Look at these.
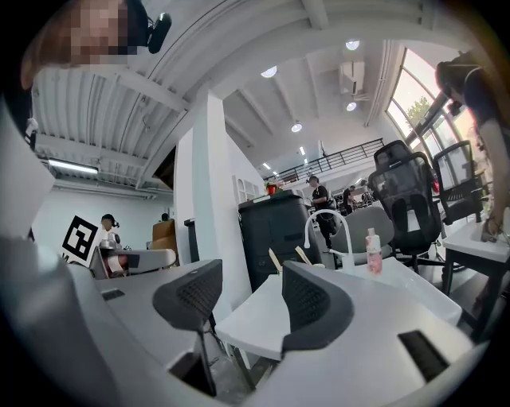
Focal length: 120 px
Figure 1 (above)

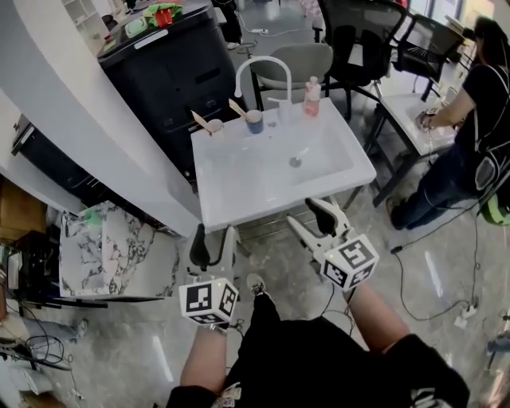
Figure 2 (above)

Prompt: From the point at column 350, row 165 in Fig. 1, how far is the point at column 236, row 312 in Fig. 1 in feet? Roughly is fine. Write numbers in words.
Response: twenty-two feet

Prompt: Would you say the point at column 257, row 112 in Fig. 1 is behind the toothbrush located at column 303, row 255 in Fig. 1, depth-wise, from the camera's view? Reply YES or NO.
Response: YES

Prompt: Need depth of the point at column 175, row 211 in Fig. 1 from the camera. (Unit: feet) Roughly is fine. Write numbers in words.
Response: five feet

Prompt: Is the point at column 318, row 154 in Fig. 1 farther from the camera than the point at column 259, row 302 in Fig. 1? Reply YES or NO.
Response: YES

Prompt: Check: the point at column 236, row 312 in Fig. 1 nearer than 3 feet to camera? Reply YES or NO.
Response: YES

